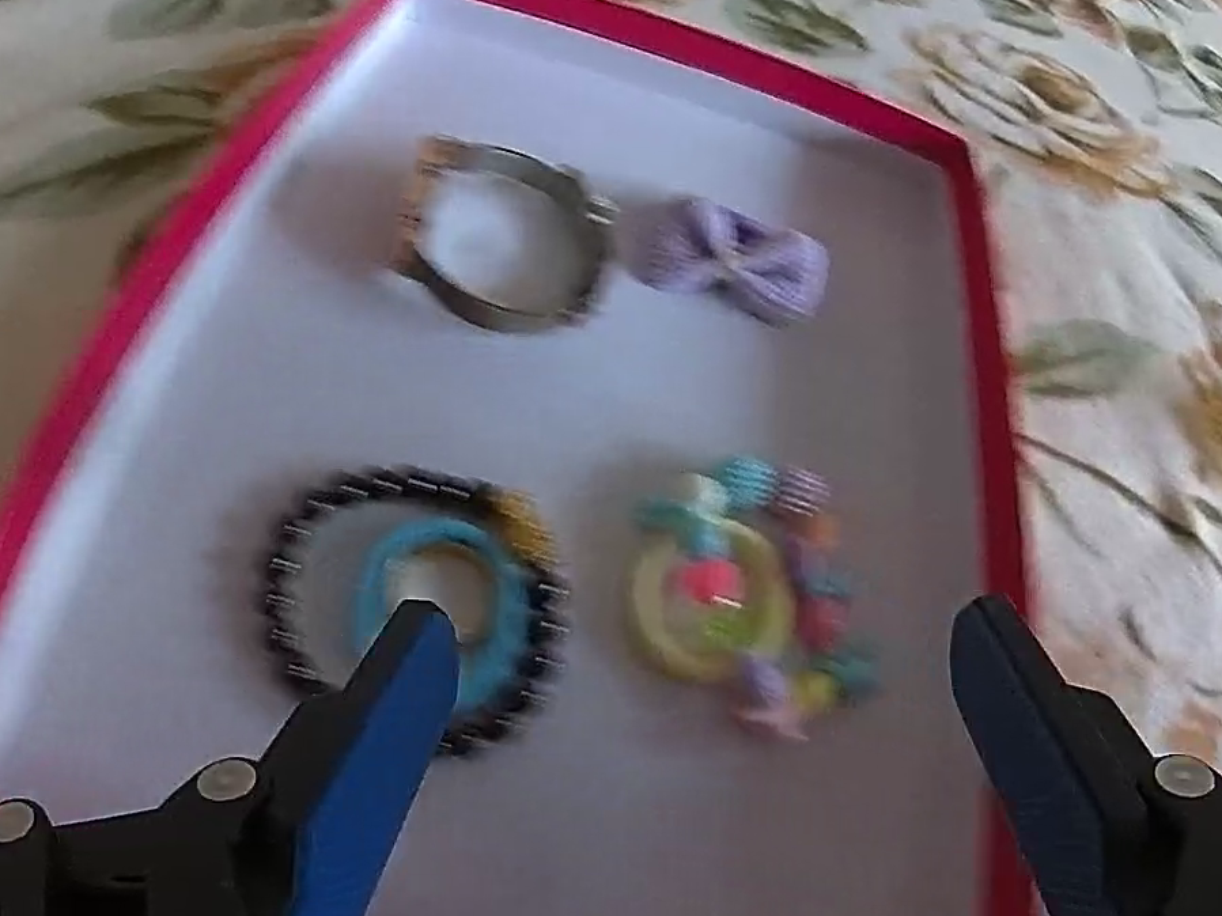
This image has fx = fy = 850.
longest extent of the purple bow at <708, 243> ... 54 millimetres.
